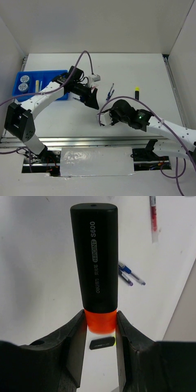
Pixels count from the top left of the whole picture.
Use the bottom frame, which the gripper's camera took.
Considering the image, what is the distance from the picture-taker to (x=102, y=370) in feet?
1.545

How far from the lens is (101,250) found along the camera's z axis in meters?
0.088

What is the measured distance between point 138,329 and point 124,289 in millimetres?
199

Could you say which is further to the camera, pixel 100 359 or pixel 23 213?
pixel 100 359

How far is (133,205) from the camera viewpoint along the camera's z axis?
29.6 centimetres

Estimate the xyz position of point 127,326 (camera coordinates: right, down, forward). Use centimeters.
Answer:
(1.9, 2.1, 10.0)

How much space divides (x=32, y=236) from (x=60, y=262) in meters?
0.055

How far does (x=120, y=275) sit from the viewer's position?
34.8cm

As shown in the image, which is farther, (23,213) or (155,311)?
(155,311)

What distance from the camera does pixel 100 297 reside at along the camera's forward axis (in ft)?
0.370

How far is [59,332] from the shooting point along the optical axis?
0.093 metres

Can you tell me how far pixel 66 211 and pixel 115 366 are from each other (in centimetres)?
46.5

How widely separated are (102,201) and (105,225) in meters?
0.208

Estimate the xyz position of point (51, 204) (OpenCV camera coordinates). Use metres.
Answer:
(-0.060, -0.118, 0.211)

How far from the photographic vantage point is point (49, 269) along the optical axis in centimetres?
24.5

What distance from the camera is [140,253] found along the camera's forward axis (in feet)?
1.204

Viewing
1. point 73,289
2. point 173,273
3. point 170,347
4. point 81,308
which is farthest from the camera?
point 173,273
